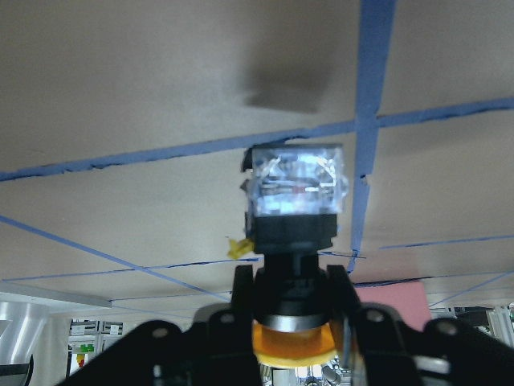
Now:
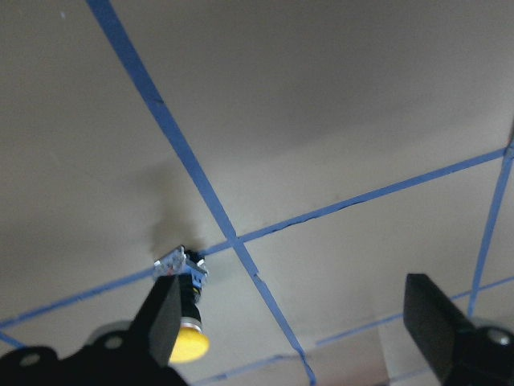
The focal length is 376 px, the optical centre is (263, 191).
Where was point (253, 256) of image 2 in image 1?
[378, 152]
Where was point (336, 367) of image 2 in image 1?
[383, 266]
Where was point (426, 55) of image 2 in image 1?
out of view
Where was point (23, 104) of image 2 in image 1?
out of view
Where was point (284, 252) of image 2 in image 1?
[429, 152]
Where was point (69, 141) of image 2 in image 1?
out of view
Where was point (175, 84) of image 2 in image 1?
out of view
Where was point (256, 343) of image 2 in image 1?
hidden
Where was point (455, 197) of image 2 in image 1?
out of view
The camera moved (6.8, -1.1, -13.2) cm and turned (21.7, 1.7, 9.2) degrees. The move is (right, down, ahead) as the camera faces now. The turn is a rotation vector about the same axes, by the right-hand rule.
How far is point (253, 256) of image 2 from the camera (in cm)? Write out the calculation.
Same point in image 1: (378, 152)
Lens distortion: small
Without the rotation = (378, 152) rotated by (-21.7, -1.7, -9.2) degrees = (372, 279)
Parallax in x = 372 - 253 = 119 px
Pixels from centre = 372 - 263 = 109 px
Depth = (focal length * move right - pixels from centre * move ahead) / parallax = (376 * 6.8 - 109 * (-13.2)) / 119 = (2556.8 - (-1438.8)) / 119 = 3995.6 / 119 = 33.6 cm
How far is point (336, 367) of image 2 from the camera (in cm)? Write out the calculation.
Same point in image 1: (383, 266)
Lens distortion: small
Without the rotation = (383, 266) rotated by (-21.7, -1.7, -9.2) degrees = (413, 408)
Parallax in x = 413 - 336 = 77 px
Pixels from centre = 413 - 263 = 150 px
Depth = (focal length * move right - pixels from centre * move ahead) / parallax = (376 * 6.8 - 150 * (-13.2)) / 77 = (2556.8 - (-1980)) / 77 = 4536.8 / 77 = 58.9 cm
